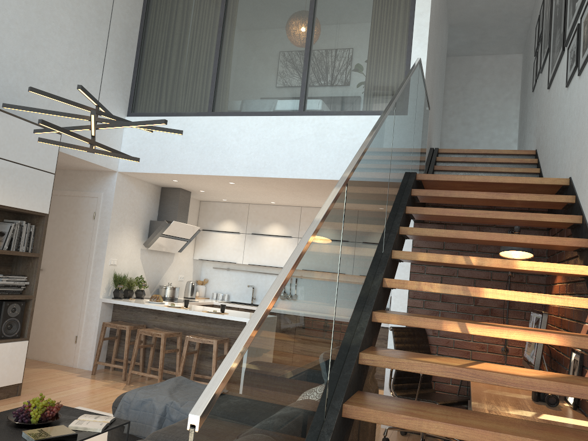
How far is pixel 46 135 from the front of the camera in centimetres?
477

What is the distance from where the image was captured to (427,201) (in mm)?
4007

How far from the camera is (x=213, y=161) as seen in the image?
5862 millimetres

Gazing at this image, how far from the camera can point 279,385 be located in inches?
56.3

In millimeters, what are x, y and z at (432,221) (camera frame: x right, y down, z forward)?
(1359, 14, 4990)

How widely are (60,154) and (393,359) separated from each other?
4.68 meters

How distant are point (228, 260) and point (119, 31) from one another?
358 centimetres

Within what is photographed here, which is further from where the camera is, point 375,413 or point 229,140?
point 229,140

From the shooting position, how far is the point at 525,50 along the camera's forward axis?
843cm

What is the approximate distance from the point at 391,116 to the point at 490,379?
5.12ft

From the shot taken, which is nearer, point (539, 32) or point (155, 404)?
point (155, 404)

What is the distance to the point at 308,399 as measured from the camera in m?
1.71

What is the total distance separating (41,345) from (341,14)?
5.32m

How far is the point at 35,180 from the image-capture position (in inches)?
184

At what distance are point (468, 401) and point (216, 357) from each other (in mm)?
2923

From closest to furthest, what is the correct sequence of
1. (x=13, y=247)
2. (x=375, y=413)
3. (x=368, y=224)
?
(x=375, y=413) → (x=368, y=224) → (x=13, y=247)

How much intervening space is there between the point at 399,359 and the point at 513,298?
765mm

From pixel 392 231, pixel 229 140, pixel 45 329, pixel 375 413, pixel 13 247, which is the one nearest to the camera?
pixel 375 413

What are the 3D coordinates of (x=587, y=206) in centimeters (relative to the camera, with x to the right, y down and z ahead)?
(180, -9, 313)

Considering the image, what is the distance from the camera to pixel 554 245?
9.90 ft

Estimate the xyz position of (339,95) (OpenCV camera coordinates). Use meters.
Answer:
(0.50, -1.36, 5.53)

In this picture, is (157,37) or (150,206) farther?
(150,206)

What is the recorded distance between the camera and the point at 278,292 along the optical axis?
1.36 meters
